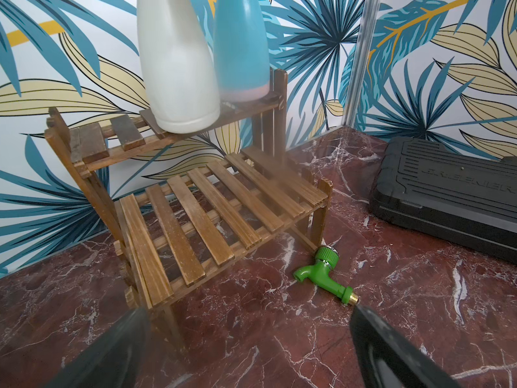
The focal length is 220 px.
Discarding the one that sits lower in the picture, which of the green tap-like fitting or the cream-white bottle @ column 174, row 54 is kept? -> the cream-white bottle
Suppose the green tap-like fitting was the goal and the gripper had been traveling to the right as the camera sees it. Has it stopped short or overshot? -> stopped short
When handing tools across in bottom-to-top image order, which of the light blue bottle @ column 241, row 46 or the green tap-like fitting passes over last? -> the light blue bottle
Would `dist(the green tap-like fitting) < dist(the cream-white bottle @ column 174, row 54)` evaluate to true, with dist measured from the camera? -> no
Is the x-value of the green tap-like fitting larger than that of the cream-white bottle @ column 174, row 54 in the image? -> yes
